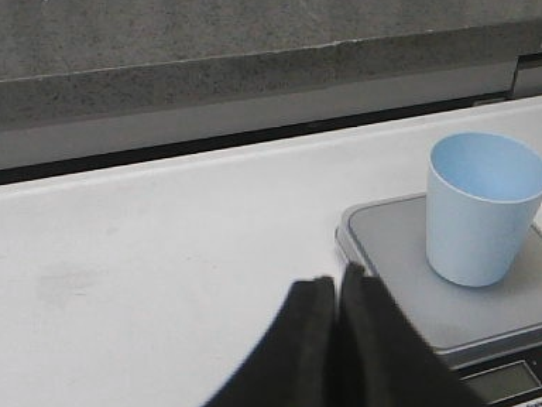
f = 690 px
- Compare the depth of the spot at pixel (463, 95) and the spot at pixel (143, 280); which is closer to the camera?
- the spot at pixel (143, 280)
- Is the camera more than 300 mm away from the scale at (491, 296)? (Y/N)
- Y
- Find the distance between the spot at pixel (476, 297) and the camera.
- 447 mm
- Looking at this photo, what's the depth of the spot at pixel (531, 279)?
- 460 mm
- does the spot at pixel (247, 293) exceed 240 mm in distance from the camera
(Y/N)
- Y
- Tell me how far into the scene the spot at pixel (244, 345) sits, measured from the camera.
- 463 mm
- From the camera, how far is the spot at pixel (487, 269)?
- 437 mm
